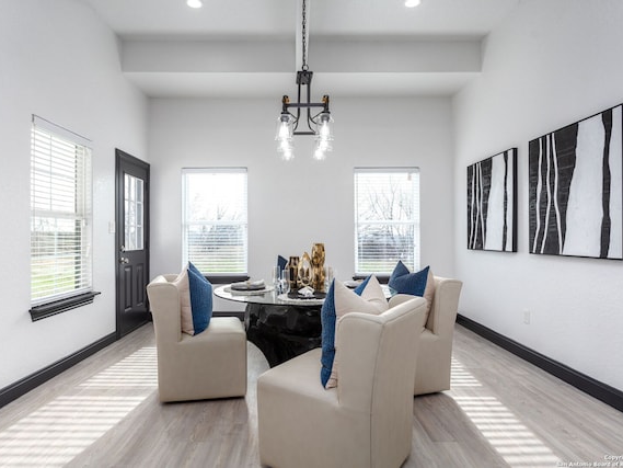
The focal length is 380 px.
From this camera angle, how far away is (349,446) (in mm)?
1555

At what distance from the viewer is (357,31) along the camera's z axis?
4.08 meters

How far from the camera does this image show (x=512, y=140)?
3.75 metres

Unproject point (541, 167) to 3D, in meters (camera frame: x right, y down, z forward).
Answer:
(1.94, -0.56, 3.27)

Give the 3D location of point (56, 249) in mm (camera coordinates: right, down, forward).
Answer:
(-2152, 129, 3138)

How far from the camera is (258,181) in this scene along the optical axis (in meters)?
5.00

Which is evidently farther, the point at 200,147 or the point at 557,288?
the point at 200,147

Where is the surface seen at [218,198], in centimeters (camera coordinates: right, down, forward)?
(-125, -47, 504)

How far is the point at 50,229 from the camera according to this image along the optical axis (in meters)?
3.08

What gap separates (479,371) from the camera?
10.4 feet

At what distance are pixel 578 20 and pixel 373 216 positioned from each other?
9.41ft

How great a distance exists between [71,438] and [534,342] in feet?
11.6

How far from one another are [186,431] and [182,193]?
342cm

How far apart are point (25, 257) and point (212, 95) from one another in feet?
9.98

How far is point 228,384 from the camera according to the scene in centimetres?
256

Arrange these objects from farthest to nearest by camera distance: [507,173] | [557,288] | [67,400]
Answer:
[507,173], [557,288], [67,400]

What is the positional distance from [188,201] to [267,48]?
2151 mm

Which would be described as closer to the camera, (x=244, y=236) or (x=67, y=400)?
(x=67, y=400)

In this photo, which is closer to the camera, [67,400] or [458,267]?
[67,400]

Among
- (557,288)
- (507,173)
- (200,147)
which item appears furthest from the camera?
(200,147)

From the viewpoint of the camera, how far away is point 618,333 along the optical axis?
2539 millimetres

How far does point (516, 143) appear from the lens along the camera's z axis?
3.70m

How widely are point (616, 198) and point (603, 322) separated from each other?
843 millimetres
